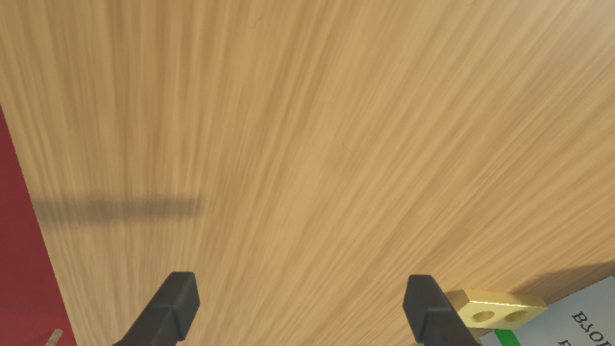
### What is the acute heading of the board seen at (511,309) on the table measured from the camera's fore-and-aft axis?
70 degrees

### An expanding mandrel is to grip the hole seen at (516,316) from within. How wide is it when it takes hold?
0.026 m

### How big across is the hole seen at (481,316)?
0.026 m

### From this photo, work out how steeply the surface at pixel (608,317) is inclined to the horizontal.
90 degrees

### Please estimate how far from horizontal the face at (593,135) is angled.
0 degrees

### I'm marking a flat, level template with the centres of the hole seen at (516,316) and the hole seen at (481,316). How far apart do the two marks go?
0.041 m

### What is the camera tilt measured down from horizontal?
53 degrees

